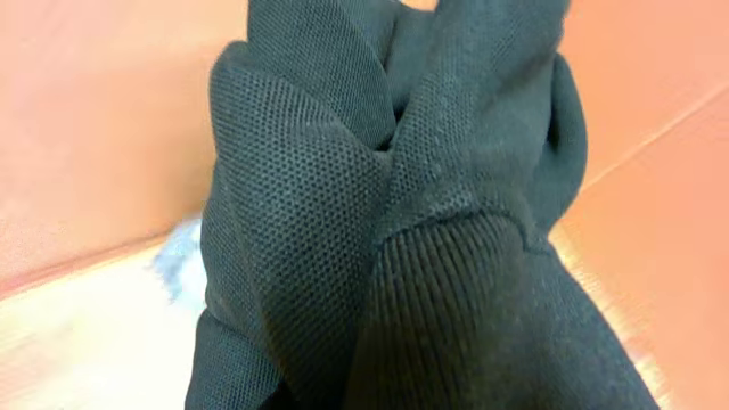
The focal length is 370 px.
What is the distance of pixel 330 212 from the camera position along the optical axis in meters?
0.060

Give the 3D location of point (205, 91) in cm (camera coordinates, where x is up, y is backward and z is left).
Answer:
(10.4, -34.3, 14.5)

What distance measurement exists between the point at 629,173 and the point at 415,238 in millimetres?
531

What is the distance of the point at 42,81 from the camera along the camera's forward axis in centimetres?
26.8

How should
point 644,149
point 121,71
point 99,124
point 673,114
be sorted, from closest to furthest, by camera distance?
point 121,71, point 99,124, point 673,114, point 644,149

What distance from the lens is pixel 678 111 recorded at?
1.305 ft

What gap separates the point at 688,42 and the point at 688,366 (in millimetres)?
406

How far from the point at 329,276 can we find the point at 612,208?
1.873ft

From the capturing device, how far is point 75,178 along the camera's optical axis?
1.174 ft

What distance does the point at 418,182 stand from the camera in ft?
0.216

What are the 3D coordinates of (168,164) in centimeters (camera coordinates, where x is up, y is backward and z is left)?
(4.3, -40.2, 21.1)

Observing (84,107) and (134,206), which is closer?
(84,107)

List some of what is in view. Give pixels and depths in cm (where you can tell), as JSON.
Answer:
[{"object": "ribbed knit band", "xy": [467, 319]}, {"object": "paler cream strip", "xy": [79, 341], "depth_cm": 43.2}]

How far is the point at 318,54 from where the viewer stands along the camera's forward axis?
0.239ft

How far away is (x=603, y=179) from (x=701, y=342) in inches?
9.07

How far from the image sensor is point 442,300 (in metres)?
0.055

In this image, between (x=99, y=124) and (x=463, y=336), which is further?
(x=99, y=124)

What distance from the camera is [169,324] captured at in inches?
17.89
